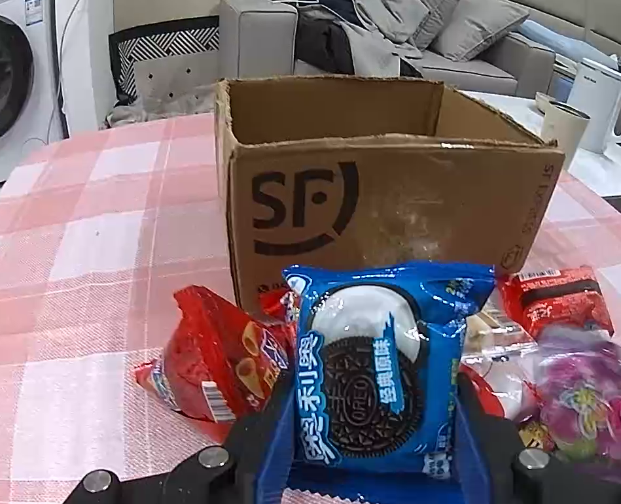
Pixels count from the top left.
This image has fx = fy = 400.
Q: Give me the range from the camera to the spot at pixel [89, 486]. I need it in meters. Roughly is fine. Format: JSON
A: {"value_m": 0.07}
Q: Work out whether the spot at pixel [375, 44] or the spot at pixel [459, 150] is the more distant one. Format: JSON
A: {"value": "spot at pixel [375, 44]"}
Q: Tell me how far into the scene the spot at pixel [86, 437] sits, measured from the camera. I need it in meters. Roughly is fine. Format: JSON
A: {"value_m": 0.18}
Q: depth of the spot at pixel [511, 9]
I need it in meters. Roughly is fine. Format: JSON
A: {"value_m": 1.51}
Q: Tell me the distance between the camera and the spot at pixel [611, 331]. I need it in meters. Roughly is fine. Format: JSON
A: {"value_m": 0.20}
